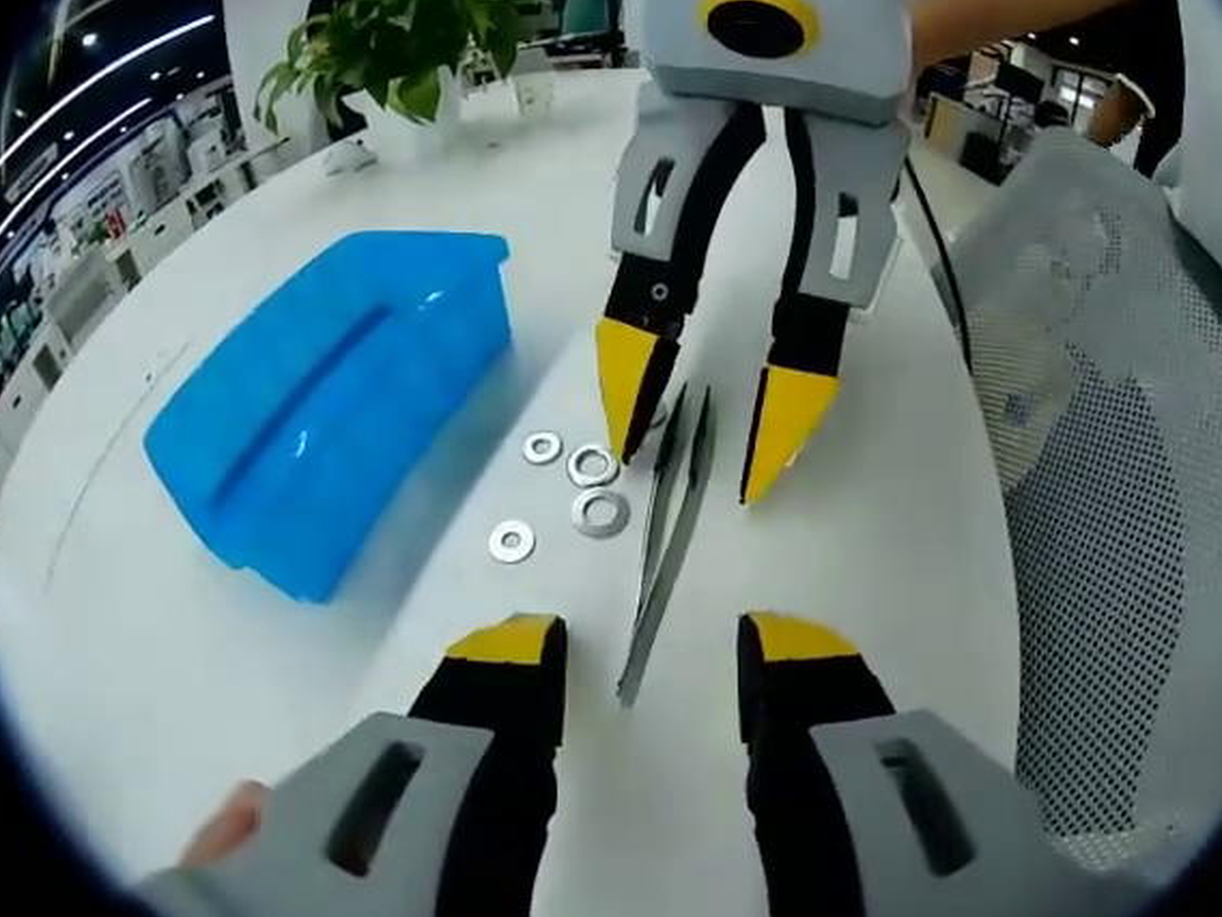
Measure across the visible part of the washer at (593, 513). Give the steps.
True size ≈ 1.9 cm
Edge pixels: (573, 513), (629, 513)
Size in pixels = 629 - 573 = 56 px
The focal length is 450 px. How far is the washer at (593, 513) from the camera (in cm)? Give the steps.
Distance from the camera = focal length * true size / size in pixels = 450 * 1.9 / 56 = 15.3 cm
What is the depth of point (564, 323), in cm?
22.5
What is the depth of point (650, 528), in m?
0.149
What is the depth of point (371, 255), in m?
0.211
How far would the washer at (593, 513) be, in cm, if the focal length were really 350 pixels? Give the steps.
Distance from the camera = focal length * true size / size in pixels = 350 * 1.9 / 56 = 11.9 cm
